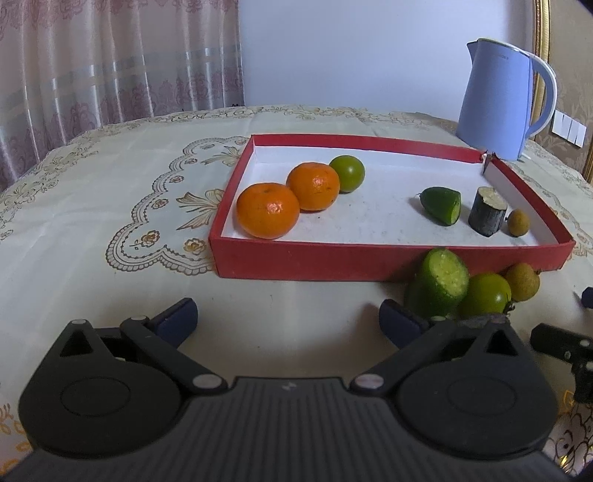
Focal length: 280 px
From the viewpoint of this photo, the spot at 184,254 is 7.6 inches away.
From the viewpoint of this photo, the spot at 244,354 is 5.2 inches away.
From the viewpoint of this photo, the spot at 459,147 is 11.6 inches away.
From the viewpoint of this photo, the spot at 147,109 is 31.1 inches away.
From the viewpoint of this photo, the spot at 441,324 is 3.4 inches away.
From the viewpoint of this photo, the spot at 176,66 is 33.1 inches away.
